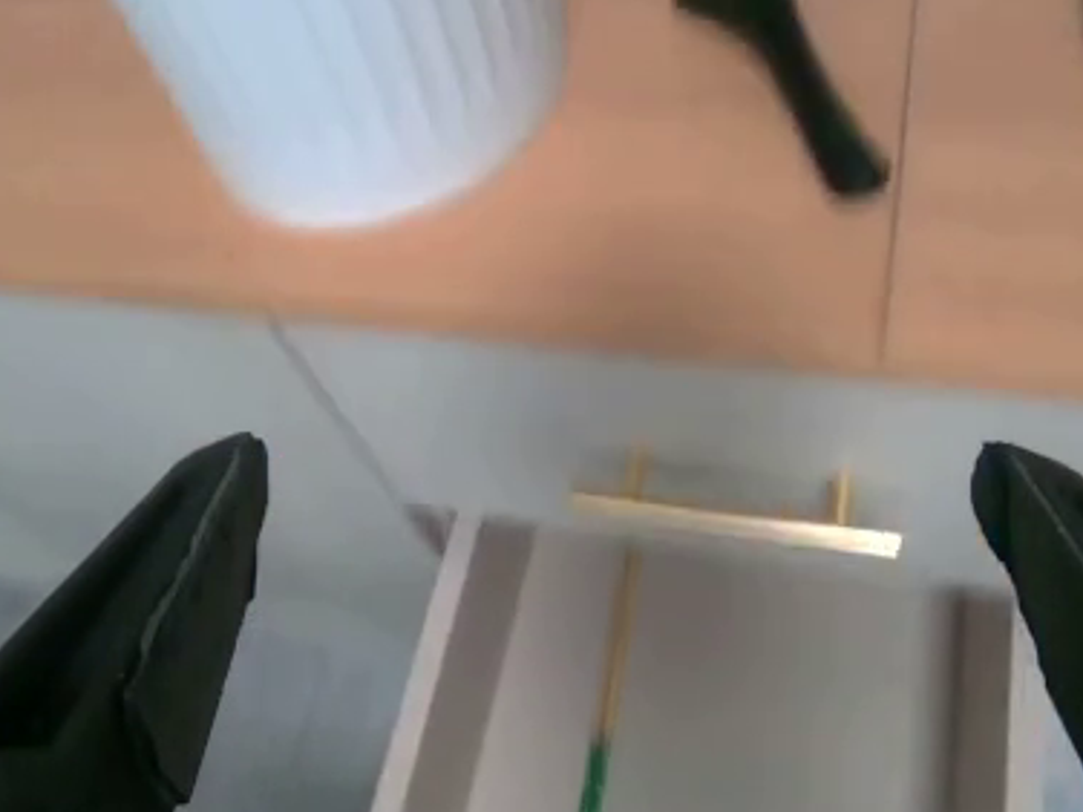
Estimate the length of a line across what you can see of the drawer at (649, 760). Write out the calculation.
Actual span ≈ 36.2 cm
Edge pixels: (391, 749), (1039, 779)
Apparent span = √((1039 - 391)² + (779 - 749)²) = 649 px
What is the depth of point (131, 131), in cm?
42.5
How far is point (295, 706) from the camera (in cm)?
108.7
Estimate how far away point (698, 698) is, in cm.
66.3
